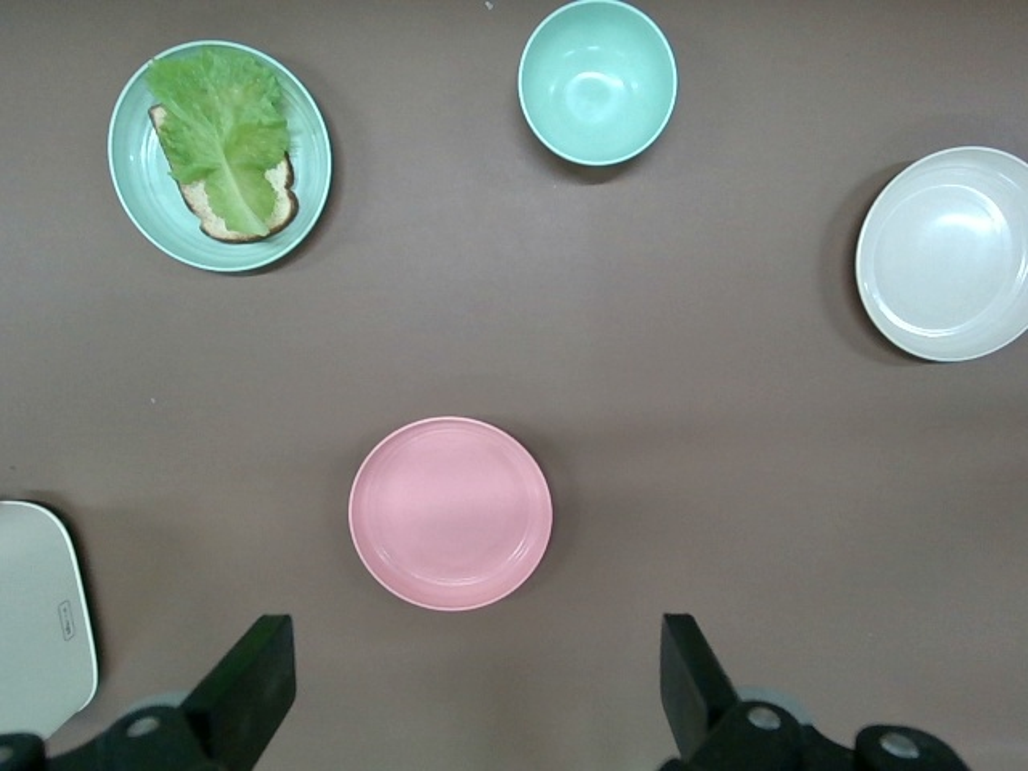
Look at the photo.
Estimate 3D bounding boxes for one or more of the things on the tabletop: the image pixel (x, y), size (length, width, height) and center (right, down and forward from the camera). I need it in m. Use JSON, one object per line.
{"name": "mint green plate", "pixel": [145, 188], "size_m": [0.198, 0.197, 0.019], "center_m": [-0.267, -0.207, 0.572]}
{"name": "pink plate", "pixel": [447, 513], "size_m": [0.192, 0.190, 0.019], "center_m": [-0.062, 0.128, 0.617]}

